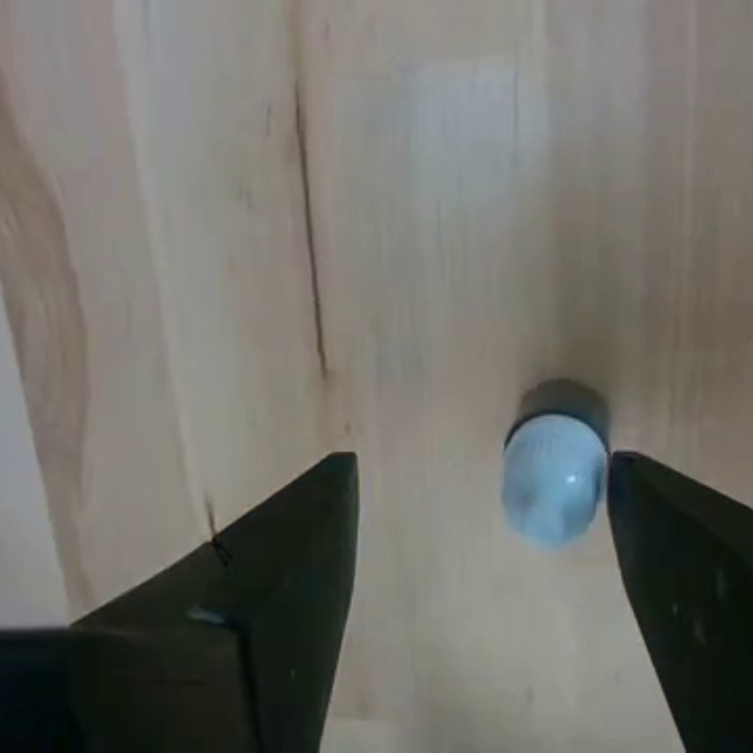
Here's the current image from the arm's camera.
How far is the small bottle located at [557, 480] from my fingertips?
around 1.0 centimetres
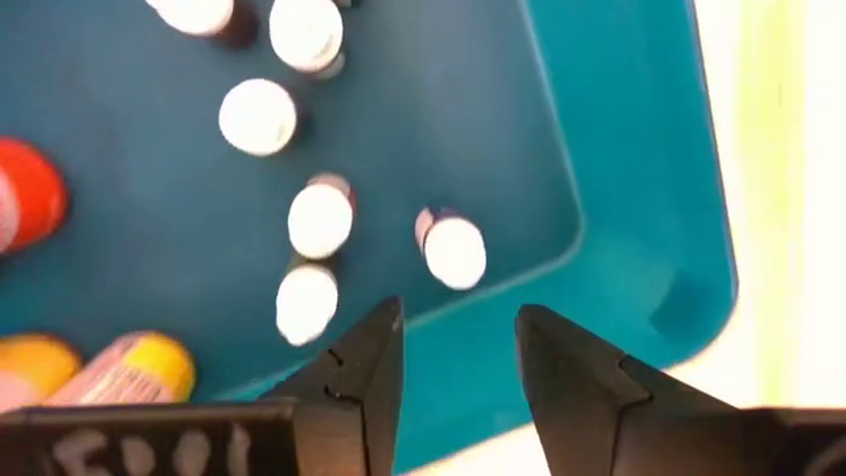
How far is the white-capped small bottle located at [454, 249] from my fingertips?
around 2.5 centimetres
